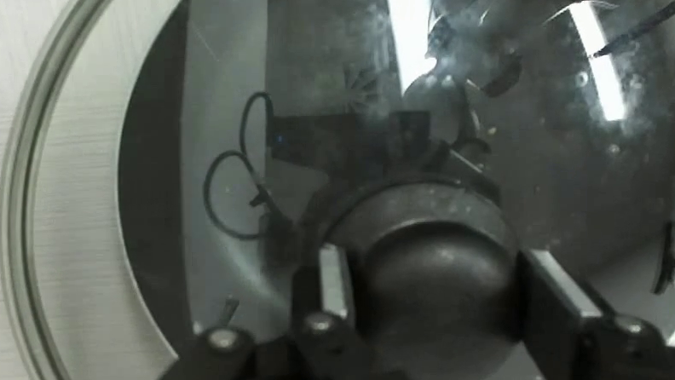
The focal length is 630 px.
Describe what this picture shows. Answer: A close-up view shows gripper fingers on either side of a dark rounded knob, over a glossy dark surface with reflections of lights and a looped cable, beside a pale brushed surface with a curved groove.
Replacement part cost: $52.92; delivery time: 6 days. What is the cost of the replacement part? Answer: The replacement part costs $52.92.
Estimate the real-world distance between point column 444, row 87 and the black knob near column 437, row 279. Answer: approximately 7.4 cm
Can you tell me which is farther away, point column 358, row 312 or point column 444, row 87? Answer: point column 444, row 87
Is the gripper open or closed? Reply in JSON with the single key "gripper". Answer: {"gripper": "open"}
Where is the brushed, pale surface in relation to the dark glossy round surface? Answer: To its left
